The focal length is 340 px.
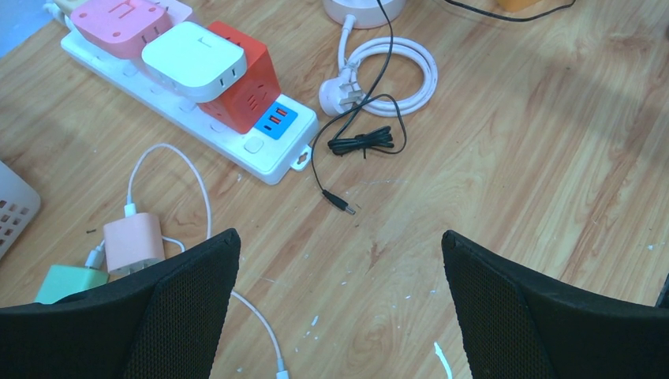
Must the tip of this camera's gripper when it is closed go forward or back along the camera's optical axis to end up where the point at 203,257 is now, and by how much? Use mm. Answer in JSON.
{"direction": "back", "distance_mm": 37}

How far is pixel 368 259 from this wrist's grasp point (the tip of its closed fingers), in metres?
0.154

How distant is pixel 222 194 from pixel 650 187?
0.393 metres

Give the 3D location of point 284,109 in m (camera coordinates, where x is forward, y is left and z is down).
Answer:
(0.322, 0.053, -0.079)

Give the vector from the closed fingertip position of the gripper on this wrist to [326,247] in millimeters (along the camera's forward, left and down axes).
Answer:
(153, 12, 30)

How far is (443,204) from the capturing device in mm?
310

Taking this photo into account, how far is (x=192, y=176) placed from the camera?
1.103ft

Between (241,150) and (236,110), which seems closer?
(236,110)

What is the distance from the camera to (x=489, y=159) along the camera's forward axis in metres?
0.323

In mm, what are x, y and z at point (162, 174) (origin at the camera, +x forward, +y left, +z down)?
(339, 178, -18)

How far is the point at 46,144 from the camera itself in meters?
0.360

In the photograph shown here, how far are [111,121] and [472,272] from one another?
15.78 inches

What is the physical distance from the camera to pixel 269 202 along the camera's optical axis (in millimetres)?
321

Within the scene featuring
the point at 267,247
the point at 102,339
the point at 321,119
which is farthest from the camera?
the point at 321,119

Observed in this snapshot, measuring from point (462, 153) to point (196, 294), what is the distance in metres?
0.283

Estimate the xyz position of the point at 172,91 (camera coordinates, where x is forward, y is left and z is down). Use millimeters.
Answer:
(335, 167, -100)

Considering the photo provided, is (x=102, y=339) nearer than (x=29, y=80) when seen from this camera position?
Yes

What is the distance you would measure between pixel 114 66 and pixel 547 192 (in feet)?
1.475

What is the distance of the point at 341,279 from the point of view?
291 mm

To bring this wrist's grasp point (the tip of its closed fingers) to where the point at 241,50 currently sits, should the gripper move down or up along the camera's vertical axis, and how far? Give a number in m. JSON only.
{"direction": "up", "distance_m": 0.126}

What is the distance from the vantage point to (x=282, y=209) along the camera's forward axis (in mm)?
318

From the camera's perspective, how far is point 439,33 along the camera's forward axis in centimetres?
38.4

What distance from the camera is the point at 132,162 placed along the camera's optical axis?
346 millimetres

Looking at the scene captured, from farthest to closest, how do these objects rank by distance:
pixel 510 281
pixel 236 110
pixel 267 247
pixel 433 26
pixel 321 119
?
pixel 433 26 > pixel 321 119 > pixel 267 247 > pixel 236 110 > pixel 510 281

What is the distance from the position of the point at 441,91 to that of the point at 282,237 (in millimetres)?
220

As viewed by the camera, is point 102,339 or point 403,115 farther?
point 403,115

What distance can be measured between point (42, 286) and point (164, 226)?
0.331 ft
